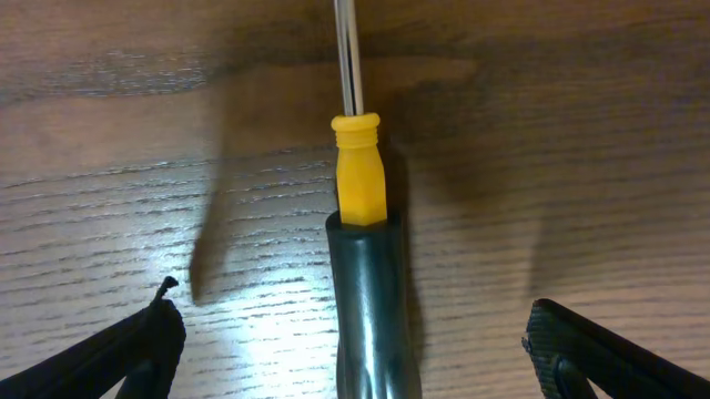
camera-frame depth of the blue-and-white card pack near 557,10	not in view
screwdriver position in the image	361,178
